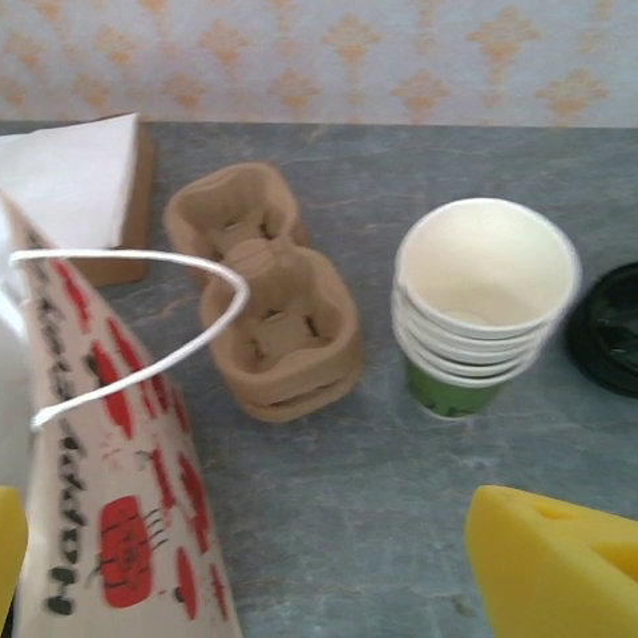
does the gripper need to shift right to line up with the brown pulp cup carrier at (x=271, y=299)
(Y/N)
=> Y
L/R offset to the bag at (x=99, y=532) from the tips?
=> 5.7 centimetres to the left
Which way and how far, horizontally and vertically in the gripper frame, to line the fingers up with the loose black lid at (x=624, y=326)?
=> 27.7 centimetres to the right / 9.9 centimetres down
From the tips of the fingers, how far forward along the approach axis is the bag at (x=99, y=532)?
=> Roughly 7.6 centimetres
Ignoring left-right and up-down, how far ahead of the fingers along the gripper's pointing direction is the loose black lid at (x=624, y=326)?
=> Roughly 26.5 centimetres
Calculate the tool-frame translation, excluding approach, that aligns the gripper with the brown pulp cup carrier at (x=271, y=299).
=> 2.2 centimetres to the right / 9.6 centimetres down
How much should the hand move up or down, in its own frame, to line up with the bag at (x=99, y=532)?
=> 9.2 centimetres down
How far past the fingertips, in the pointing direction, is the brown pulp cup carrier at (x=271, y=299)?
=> Roughly 30.6 centimetres
